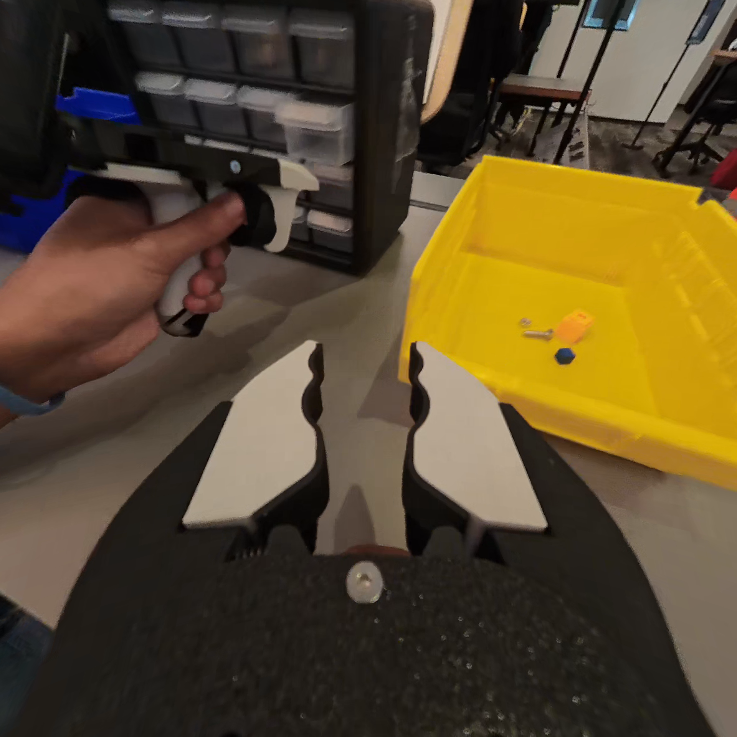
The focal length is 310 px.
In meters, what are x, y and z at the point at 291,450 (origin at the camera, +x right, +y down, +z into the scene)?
(-0.019, 0.020, 0.076)

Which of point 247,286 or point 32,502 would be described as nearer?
point 32,502

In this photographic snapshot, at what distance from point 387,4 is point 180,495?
0.318m

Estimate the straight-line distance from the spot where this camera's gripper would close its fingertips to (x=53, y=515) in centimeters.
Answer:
20.0

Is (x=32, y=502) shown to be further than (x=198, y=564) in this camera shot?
Yes

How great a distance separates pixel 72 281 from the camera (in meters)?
0.153

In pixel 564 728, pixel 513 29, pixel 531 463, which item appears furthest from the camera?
pixel 513 29

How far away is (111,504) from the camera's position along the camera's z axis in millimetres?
178

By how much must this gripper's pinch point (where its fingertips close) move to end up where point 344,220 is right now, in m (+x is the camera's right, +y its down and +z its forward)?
(-0.024, -0.143, 0.177)

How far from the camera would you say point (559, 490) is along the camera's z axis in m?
0.068

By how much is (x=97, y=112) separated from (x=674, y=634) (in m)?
0.873

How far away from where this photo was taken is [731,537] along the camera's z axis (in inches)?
7.25

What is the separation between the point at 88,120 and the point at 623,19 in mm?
1951

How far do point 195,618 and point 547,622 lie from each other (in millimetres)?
51

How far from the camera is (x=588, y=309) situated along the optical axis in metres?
0.329

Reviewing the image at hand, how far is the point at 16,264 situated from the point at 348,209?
363 millimetres

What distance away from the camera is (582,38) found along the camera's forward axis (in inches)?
145.05

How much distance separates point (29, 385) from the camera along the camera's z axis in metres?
0.157

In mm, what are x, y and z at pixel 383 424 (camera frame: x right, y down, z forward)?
(11, 41, 225)

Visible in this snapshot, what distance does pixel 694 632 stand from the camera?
6.03 inches

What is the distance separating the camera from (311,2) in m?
0.211

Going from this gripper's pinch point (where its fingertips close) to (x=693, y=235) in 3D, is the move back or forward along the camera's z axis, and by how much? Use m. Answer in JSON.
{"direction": "forward", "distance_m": 0.137}

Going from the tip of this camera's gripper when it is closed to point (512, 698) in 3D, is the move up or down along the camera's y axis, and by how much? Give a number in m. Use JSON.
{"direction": "down", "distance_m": 0.051}

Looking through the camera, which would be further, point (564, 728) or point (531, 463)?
point (531, 463)

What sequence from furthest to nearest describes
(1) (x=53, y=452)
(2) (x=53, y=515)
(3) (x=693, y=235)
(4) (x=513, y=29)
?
(4) (x=513, y=29)
(3) (x=693, y=235)
(1) (x=53, y=452)
(2) (x=53, y=515)

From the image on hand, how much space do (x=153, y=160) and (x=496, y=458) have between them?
0.209 metres

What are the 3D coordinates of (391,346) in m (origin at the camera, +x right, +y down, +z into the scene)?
(0.021, -0.020, 0.280)
